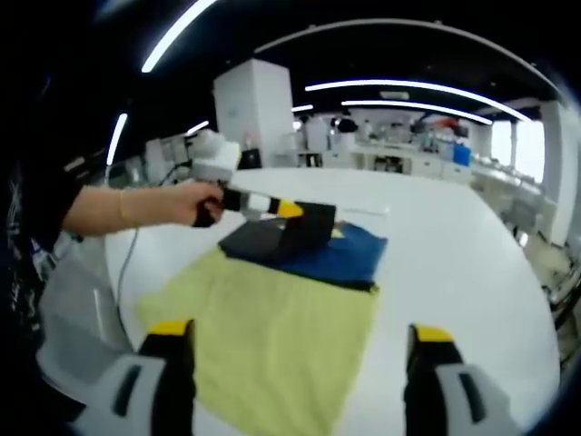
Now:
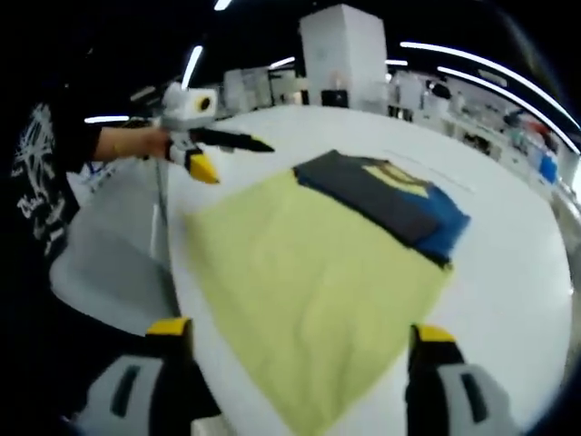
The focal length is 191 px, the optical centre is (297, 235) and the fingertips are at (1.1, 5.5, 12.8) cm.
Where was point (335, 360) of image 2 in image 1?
[302, 396]
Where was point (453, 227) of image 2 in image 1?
[371, 253]
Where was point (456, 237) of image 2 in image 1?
[376, 261]
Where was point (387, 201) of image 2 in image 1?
[306, 252]
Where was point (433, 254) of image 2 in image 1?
[358, 283]
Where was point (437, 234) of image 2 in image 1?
[357, 265]
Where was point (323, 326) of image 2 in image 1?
[281, 372]
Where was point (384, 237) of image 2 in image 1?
[311, 284]
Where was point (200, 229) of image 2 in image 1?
[151, 313]
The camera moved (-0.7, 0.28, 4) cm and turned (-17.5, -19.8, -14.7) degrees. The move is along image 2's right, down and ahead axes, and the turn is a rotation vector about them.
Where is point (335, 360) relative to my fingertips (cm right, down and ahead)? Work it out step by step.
In image 1: (302, 396)
Lens distortion: too large to triangulate
Depth ≈ 13.8 cm
Right of the camera ≈ 3.3 cm
Down from the camera ≈ 10.9 cm
From the fingertips = (right, down, depth) − fingertips = (3.3, 10.9, 13.8) − (1.1, 5.5, 12.8) = (2.2, 5.4, 1.0) cm
Would the fingertips close on that exact spot? no
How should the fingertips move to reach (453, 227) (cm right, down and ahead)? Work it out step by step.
In image 1: (371, 253)
Lens distortion: too large to triangulate
Depth ≈ 22.2 cm
Right of the camera ≈ 23.9 cm
Down from the camera ≈ -1.2 cm
From the fingertips = (right, down, depth) − fingertips = (23.9, -1.2, 22.2) − (1.1, 5.5, 12.8) = (22.8, -6.7, 9.4) cm
Would the fingertips close on that exact spot? no
